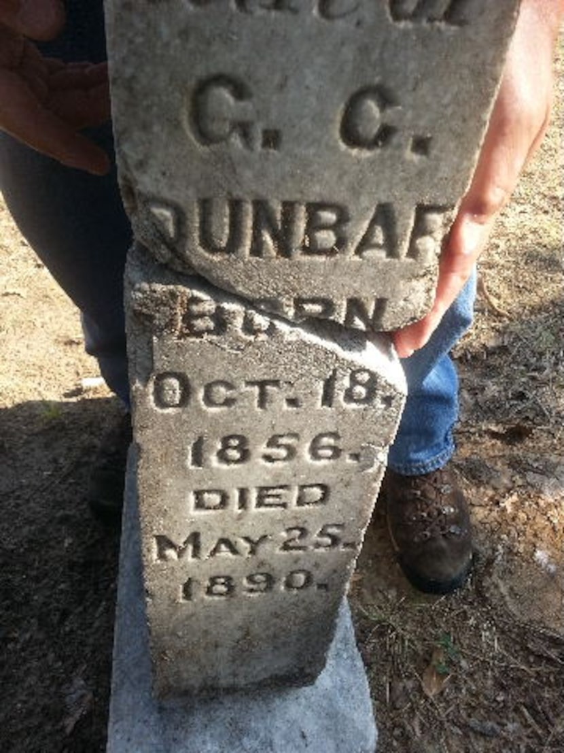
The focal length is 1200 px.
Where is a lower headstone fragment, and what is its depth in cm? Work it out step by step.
Location: (247, 479)
Opposite edges: (244, 303), (251, 683)
Size in the image = √((251 - 244)² + (683 - 303)²) = 380 px
Real size ≈ 39.8 cm
Depth = focal length × real size / size in the image = 1200 × 39.8 / 380 = 125.7 cm
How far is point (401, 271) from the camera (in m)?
1.129
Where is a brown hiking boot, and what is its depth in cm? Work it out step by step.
Location: (429, 529)
Opposite edges: (416, 477), (446, 592)
Size in the image = √((446 - 416)² + (592 - 477)²) = 119 px
Real size ≈ 17.9 cm
Depth = focal length × real size / size in the image = 1200 × 17.9 / 119 = 180.5 cm
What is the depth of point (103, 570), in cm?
181.4
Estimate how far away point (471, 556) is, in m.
1.805
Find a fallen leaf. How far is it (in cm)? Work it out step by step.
Location: (435, 674)
Opposite edges: (429, 697), (442, 648)
Size in the image = √((442 - 429)² + (697 - 648)²) = 51 px
Real size ≈ 7.1 cm
Depth = focal length × real size / size in the image = 1200 × 7.1 / 51 = 167.1 cm
